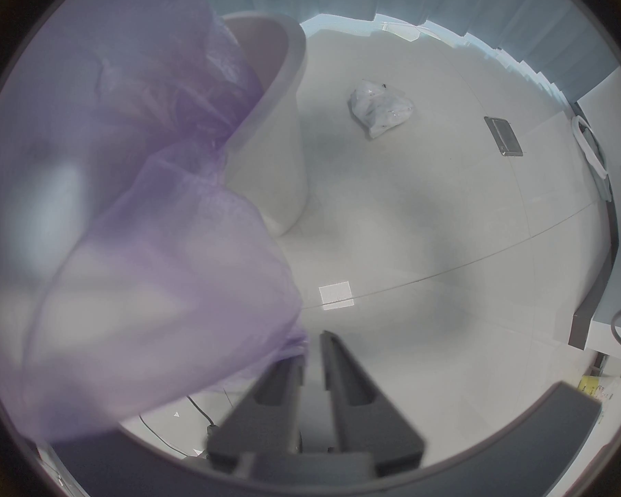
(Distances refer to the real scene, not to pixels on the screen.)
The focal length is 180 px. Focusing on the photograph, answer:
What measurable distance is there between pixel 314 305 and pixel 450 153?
40.8cm

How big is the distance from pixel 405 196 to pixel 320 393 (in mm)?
405

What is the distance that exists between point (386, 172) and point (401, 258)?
157 millimetres

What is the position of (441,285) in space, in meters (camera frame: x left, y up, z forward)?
(-0.237, -0.068, 0.273)

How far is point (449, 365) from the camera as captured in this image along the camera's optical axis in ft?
0.865

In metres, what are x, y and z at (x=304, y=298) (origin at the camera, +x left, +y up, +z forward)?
(0.011, -0.084, 0.296)

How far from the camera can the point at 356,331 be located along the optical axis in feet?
0.935

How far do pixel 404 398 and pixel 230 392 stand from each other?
37.1 centimetres

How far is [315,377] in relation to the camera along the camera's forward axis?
0.945ft

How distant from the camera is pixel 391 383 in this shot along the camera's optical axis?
0.274 meters

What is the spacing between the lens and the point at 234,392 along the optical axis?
304 millimetres

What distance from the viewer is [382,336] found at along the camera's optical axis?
28.0cm

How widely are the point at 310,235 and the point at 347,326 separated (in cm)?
16.8

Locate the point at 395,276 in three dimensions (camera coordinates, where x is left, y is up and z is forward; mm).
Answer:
(-145, -48, 283)

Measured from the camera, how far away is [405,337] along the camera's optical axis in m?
0.276

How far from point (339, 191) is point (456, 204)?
0.764ft

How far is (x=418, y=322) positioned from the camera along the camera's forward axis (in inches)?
10.83

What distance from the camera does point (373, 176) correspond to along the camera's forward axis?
0.961 feet
